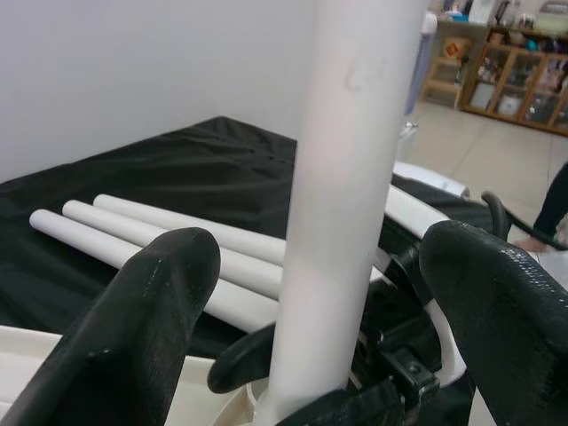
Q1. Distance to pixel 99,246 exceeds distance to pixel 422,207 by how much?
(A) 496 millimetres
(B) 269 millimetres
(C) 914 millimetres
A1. B

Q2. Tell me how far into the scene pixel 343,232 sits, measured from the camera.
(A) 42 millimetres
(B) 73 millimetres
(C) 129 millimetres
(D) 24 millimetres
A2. C

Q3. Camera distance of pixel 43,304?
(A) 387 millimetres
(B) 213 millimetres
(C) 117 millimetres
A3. A

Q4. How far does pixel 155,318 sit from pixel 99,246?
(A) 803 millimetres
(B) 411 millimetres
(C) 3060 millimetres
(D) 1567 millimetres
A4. B

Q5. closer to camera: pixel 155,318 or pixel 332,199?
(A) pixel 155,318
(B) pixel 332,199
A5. A

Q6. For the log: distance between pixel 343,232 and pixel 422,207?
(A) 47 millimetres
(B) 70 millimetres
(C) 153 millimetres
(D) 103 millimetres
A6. A

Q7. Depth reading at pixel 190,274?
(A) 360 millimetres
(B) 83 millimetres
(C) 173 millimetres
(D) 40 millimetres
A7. B

